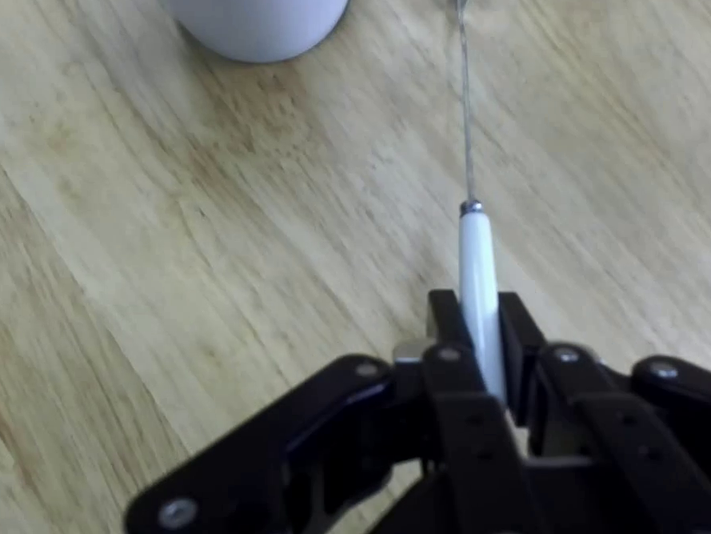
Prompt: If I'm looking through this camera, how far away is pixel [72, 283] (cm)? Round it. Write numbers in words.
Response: Twenty-one centimetres.

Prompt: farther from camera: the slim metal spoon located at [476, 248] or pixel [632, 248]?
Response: Pixel [632, 248].

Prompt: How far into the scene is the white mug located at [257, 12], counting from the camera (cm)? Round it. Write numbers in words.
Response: Eighteen centimetres.

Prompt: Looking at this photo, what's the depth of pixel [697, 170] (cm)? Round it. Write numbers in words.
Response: Twenty-one centimetres.

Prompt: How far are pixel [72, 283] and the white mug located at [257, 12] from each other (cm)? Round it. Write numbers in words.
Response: Eleven centimetres.

